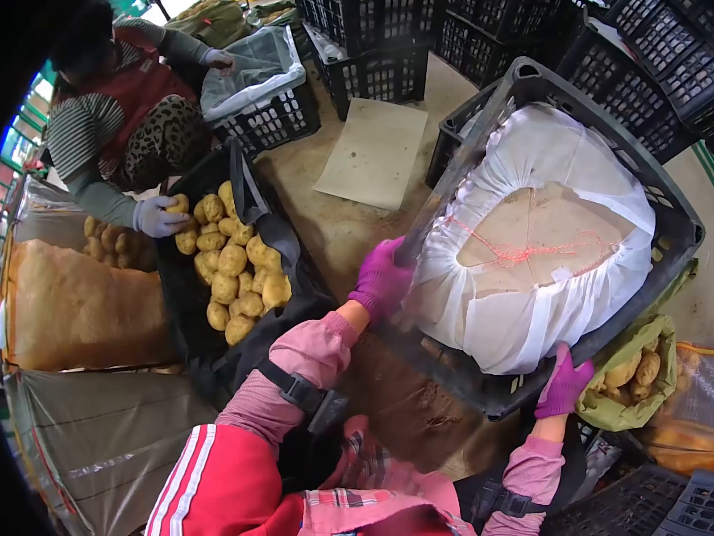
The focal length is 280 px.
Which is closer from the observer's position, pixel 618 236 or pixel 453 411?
pixel 618 236

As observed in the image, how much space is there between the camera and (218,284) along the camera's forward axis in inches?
24.30

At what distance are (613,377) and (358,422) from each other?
0.568 metres

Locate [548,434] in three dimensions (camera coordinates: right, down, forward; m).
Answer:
(0.263, 0.234, 0.261)

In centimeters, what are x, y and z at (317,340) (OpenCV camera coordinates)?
(-5.0, 8.6, 32.3)

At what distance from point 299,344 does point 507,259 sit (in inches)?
11.72

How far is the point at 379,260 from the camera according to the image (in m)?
0.394

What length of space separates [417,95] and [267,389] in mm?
1002

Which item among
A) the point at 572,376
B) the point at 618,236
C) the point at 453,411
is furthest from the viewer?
the point at 453,411

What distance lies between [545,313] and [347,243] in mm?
579

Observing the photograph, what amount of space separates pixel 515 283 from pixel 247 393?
0.388m

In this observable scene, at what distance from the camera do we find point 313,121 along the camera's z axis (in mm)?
864

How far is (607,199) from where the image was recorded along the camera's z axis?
0.690ft

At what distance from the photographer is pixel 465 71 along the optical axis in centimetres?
87.3

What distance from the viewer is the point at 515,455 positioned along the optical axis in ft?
0.925

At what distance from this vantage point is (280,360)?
324 millimetres

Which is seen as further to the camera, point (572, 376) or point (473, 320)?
point (473, 320)

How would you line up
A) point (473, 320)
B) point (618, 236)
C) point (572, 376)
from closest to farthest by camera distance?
point (618, 236) → point (572, 376) → point (473, 320)

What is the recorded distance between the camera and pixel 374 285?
1.237 feet

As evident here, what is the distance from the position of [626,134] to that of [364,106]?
0.821 m

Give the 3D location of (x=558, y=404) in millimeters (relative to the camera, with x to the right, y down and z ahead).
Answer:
(269, 184, 264)

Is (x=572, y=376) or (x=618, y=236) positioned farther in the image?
(x=572, y=376)

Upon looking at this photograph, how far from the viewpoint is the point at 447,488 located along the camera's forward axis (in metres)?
0.365
